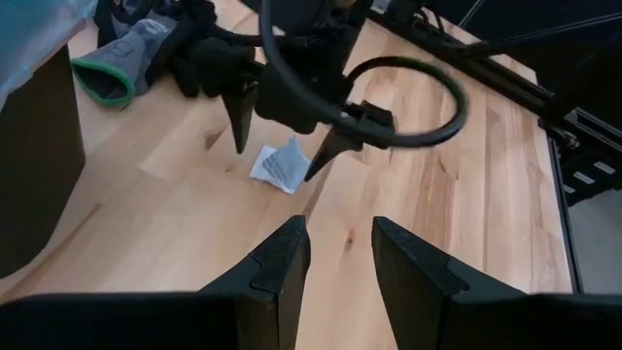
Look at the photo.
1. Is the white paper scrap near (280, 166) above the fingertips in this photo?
Yes.
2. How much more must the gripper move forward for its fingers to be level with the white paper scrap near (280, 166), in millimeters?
Roughly 243 mm.
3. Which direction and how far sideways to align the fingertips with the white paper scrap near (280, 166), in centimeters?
Best guess: 4.8 cm left.
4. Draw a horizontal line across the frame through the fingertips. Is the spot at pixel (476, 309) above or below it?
The spot at pixel (476, 309) appears below the fingertips in the frame.
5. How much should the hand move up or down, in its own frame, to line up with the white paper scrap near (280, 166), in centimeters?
It's 5.4 cm down in the gripper's frame.
